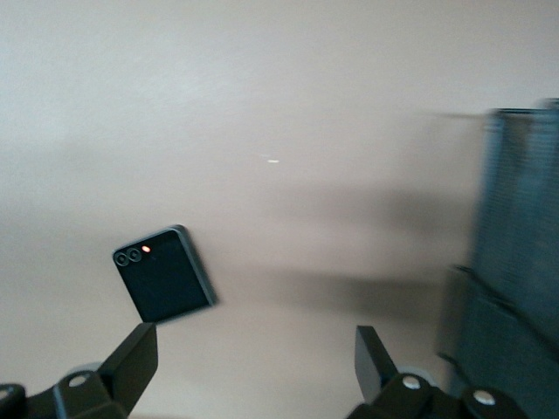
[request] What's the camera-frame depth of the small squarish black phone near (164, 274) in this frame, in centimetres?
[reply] 30.8 cm
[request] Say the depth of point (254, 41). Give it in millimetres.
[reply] 277 mm
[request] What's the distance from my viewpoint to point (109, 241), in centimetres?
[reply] 32.0 cm
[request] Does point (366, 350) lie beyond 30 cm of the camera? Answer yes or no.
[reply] no
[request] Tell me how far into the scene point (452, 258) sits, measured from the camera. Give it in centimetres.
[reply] 29.6 cm
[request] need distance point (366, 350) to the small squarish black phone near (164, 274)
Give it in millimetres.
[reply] 228 mm
